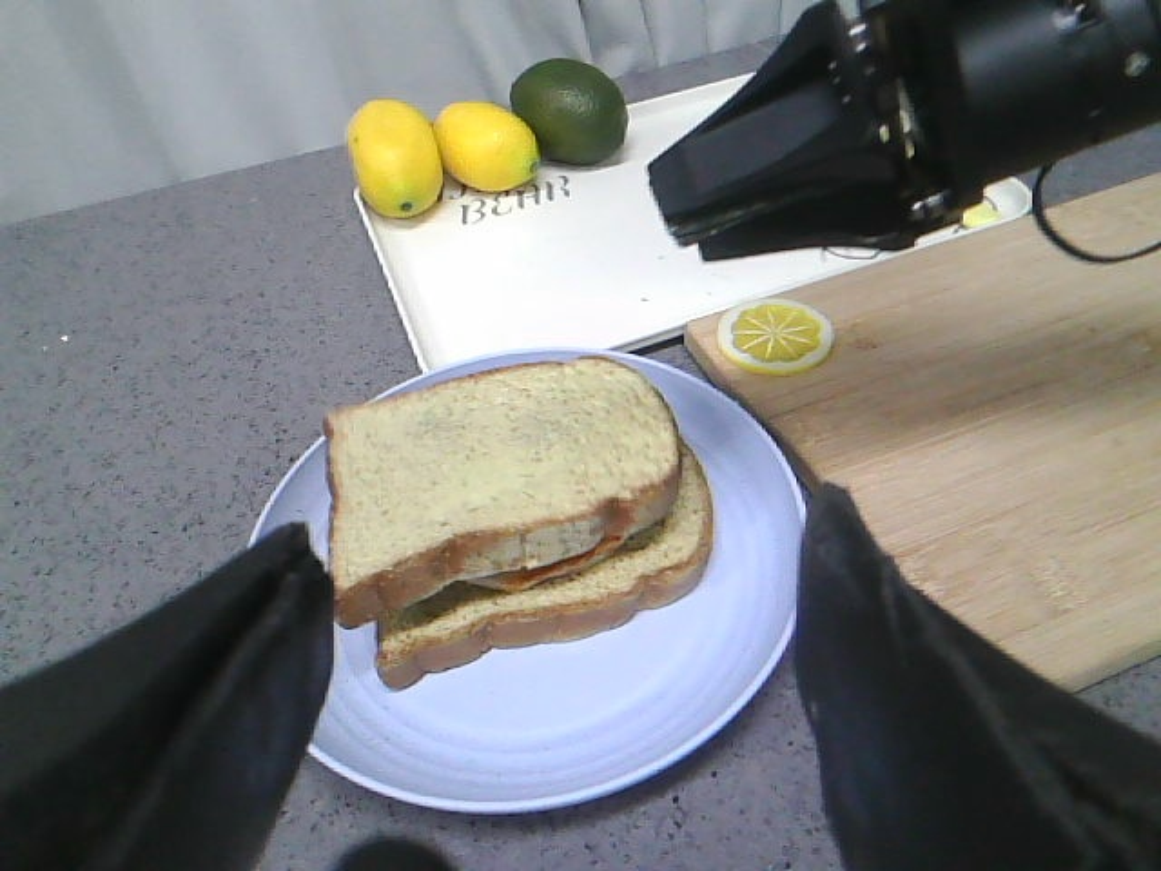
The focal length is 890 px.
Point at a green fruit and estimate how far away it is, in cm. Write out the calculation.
Pixel: (570, 104)
Edge pixels: (541, 62), (605, 158)
Size in the image = sqrt((605 - 541)**2 + (158 - 62)**2) = 115 px
True size ~ 7.8 cm
Depth = focal length * true size / size in the image = 890 * 7.8 / 115 = 60.4 cm
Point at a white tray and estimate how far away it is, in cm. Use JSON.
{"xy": [570, 262], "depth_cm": 54.6}
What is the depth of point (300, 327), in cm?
52.8
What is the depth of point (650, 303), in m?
0.506
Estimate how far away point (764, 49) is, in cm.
76.6
